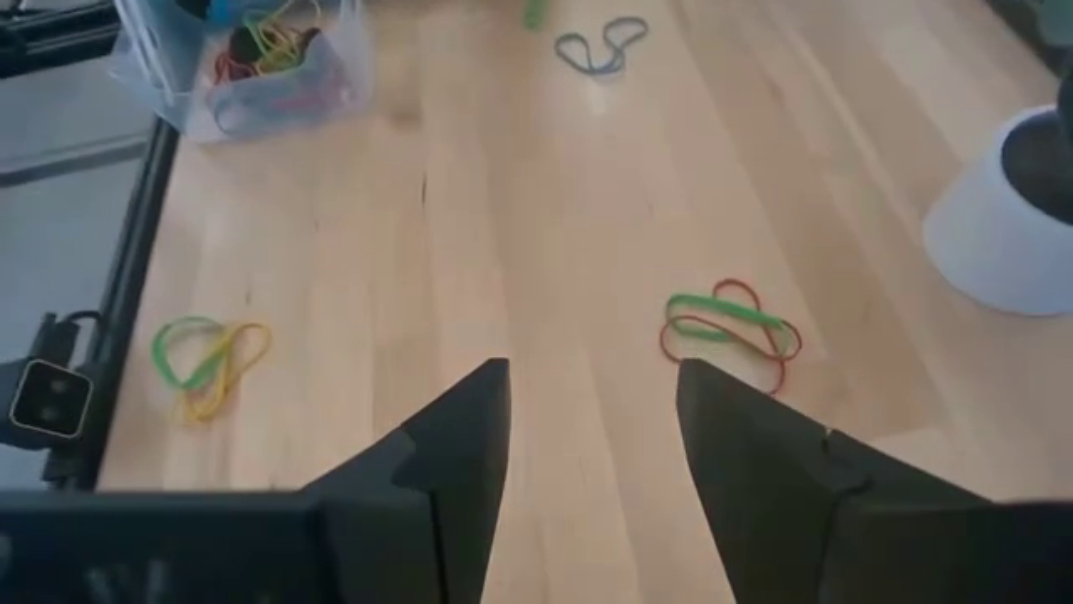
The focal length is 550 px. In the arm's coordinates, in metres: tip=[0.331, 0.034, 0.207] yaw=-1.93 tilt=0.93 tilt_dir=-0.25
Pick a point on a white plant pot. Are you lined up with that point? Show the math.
White plant pot: pixel (996, 244)
Spot straight below the gripper: (611, 547)
Gap right in the image ≈ 0.223 m
Gap up in the image ≈ 0.141 m
Image right, in the arm's axes = (cos(yaw), sin(yaw)) = (cos(-1.93), sin(-1.93)) = (-0.352, -0.936)
Image up, in the arm's axes = (-sin(yaw), cos(yaw)) = (0.936, -0.352)
Move = gap right · image right + gap up · image up = 0.223 · (-0.352, -0.936) + 0.141 · (0.936, -0.352) = (0.053, -0.258) m
Goal = tip + move = (0.331, 0.034) + (0.053, -0.258) = (0.384, -0.224) m
Distance to move = √(0.053² + (-0.258)²) = 0.263 m
Lined up (within 0.02 m)? 0.263 ≥ 0.02, so no
